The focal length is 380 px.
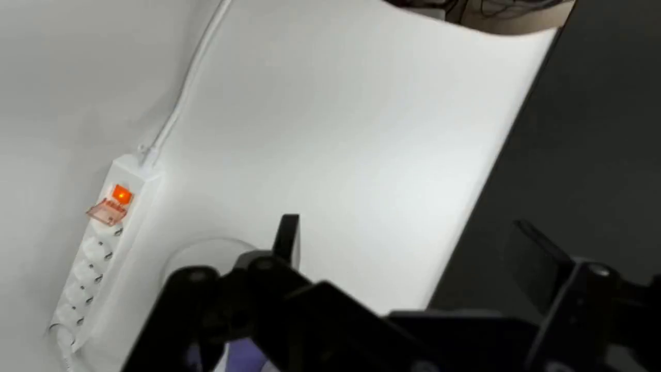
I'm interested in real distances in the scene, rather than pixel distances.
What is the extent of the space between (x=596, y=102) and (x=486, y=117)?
0.113m

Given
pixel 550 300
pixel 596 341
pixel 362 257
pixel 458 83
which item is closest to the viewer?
pixel 596 341

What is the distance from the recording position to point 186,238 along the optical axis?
51.5 centimetres

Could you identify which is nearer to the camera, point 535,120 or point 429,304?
point 535,120

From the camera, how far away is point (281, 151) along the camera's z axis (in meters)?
0.462

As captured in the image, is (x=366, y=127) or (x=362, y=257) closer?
(x=366, y=127)

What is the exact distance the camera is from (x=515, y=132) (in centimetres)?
42.6

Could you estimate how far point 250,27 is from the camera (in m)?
0.420

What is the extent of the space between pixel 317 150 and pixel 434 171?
142 millimetres

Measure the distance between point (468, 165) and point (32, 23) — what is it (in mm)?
533

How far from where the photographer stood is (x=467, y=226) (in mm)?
470

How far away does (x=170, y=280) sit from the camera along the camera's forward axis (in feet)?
0.346

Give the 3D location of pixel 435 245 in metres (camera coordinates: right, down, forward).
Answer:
(0.132, 0.073, 0.482)

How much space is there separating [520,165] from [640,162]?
12.8 cm

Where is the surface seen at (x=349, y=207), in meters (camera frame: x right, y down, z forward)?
(0.022, 0.025, 0.477)

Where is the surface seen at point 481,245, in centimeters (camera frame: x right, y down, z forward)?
(18.7, 7.2, 47.6)

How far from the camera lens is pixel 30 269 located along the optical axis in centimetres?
55.8

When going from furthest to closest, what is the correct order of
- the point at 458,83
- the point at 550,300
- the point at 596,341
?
the point at 458,83 → the point at 550,300 → the point at 596,341

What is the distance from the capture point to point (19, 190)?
51.5cm

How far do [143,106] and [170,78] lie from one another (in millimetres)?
51

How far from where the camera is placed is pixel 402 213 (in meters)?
0.473

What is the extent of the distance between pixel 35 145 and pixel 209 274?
0.522 m

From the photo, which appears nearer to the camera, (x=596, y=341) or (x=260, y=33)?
(x=596, y=341)
